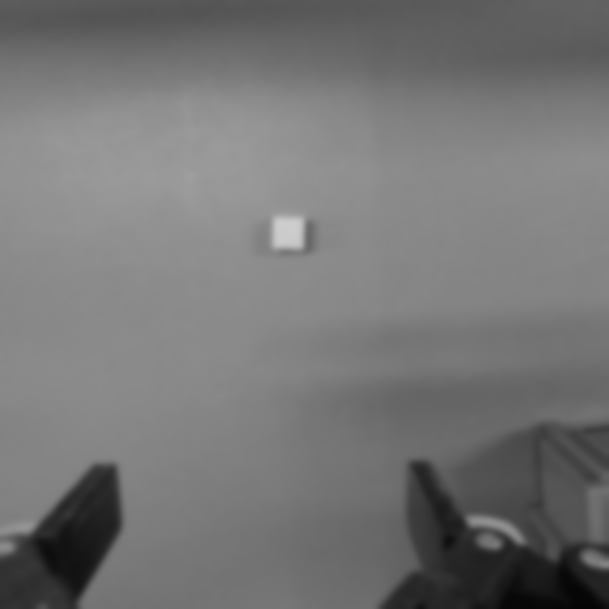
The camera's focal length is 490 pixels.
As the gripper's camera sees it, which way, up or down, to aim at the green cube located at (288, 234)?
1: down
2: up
2: up

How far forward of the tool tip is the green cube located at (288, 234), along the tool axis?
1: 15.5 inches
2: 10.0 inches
1: 15.5 inches

